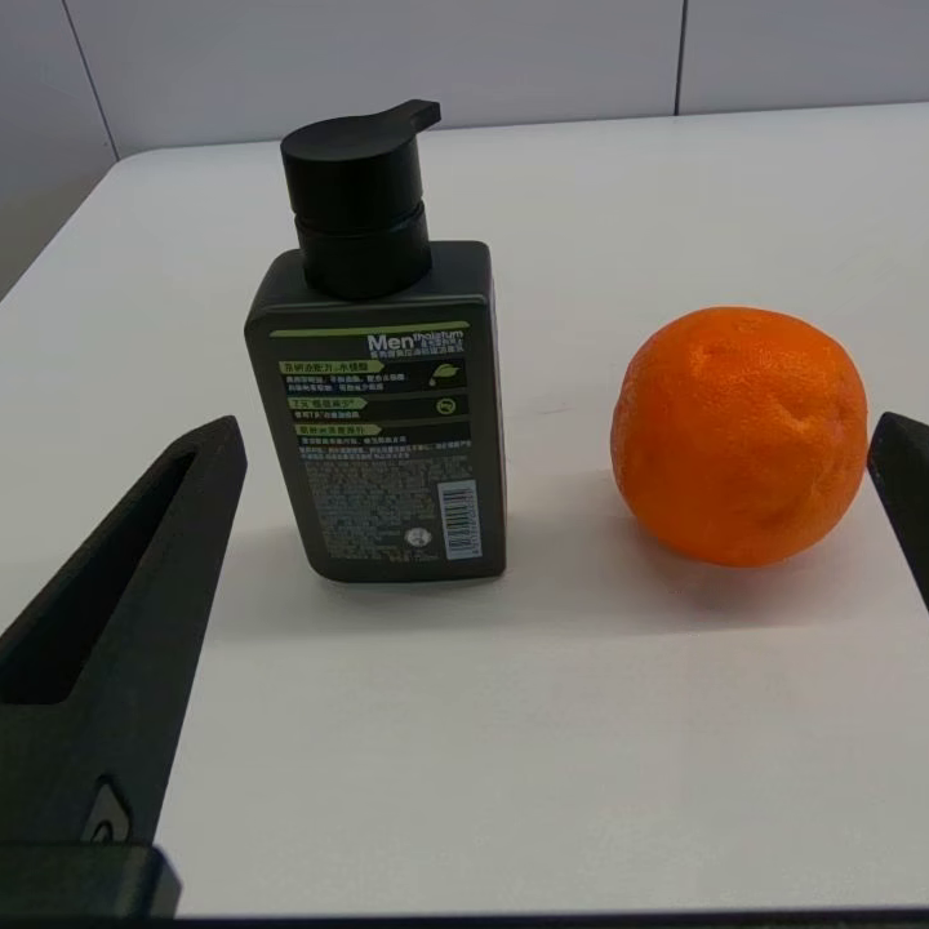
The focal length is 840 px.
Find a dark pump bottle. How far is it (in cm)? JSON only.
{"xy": [369, 324], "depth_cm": 20.8}
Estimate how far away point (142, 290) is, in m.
0.432
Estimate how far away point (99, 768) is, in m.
0.073
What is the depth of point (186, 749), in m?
0.231
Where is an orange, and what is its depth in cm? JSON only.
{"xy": [742, 395], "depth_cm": 22.7}
